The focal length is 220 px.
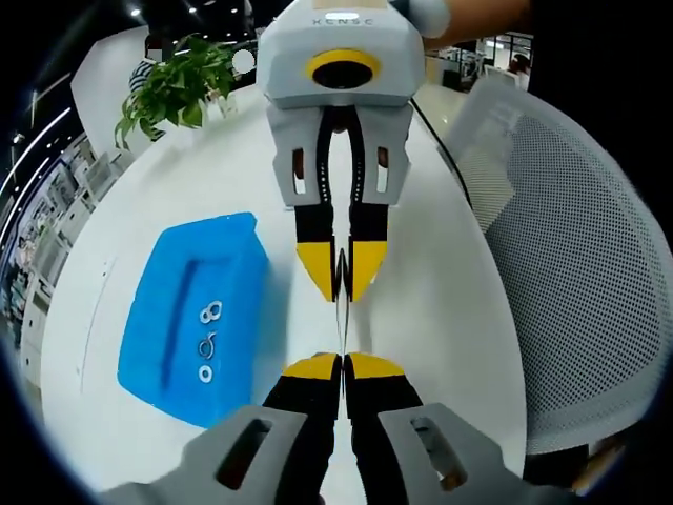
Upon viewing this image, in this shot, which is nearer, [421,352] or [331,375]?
[331,375]

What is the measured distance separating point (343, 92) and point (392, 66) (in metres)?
0.028

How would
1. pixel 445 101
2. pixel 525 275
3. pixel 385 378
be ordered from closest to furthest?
pixel 385 378
pixel 525 275
pixel 445 101

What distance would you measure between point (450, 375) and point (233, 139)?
0.586 meters

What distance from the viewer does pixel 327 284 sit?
14.0 cm

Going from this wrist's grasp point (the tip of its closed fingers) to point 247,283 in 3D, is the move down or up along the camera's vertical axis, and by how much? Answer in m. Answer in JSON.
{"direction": "up", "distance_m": 0.035}

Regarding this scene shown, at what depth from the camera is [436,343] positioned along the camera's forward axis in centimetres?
14.7

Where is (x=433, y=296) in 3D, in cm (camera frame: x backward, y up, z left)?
(-17.1, -3.6, -7.7)

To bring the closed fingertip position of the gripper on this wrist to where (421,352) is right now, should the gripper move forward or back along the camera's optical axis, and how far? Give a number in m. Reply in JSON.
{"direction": "forward", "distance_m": 0.030}

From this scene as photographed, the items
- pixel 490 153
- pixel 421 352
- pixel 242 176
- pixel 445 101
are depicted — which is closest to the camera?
pixel 421 352

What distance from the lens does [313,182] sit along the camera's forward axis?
0.122 meters

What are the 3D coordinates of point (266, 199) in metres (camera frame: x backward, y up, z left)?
(-0.270, 0.069, 0.096)

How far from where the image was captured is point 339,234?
222 mm

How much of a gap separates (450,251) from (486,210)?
12.6cm

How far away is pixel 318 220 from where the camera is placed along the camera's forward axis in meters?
0.128

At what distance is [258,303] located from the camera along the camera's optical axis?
7.01 inches

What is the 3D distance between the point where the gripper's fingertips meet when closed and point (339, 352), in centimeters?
4.0

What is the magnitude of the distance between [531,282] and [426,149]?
10.00 inches

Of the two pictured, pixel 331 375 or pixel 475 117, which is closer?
pixel 331 375

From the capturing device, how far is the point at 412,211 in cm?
23.1

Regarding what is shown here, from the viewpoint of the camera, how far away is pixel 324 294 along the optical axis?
0.143 meters

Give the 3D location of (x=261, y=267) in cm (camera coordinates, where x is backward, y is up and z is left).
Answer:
(-19.0, -1.3, 7.1)

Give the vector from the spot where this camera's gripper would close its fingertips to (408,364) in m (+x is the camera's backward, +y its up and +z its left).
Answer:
(-0.026, -0.022, -0.045)

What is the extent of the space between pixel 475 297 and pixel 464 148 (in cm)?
24.7

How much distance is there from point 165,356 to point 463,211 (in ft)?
1.153

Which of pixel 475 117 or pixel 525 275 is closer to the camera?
pixel 525 275

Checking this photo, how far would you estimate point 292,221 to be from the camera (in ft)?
0.786
